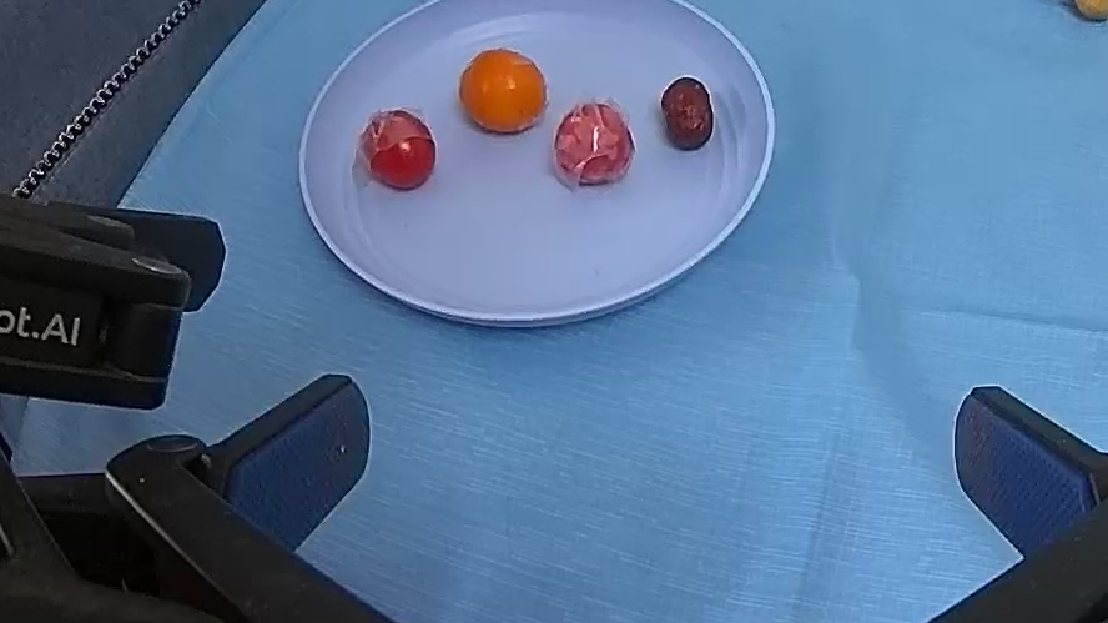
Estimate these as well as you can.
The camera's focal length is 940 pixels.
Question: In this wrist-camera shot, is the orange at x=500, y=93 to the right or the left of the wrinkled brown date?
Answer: Left.

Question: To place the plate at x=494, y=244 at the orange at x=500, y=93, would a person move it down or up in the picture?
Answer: Up.

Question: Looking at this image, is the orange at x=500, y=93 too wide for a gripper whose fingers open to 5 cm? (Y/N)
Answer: N.

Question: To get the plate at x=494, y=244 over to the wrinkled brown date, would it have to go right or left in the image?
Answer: Right.

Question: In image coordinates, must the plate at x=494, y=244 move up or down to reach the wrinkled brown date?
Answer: Up.

